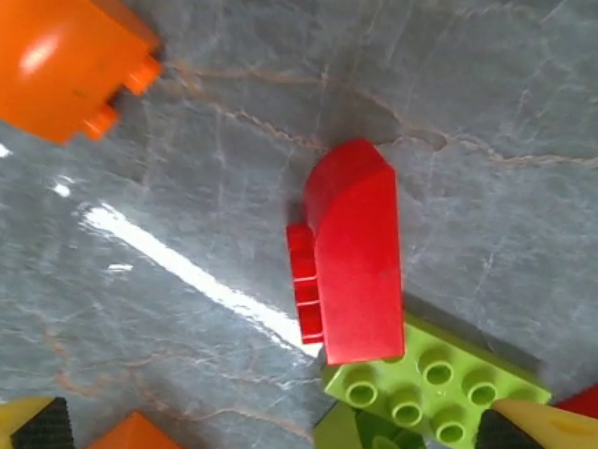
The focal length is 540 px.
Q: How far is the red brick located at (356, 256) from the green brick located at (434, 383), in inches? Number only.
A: 2.3
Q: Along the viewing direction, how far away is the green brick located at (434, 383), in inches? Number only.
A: 6.2
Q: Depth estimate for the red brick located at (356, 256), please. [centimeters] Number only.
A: 12.2
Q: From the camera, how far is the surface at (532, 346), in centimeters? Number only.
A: 17.3
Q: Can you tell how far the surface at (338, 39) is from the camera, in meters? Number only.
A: 0.134
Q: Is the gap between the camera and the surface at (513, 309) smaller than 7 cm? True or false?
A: false
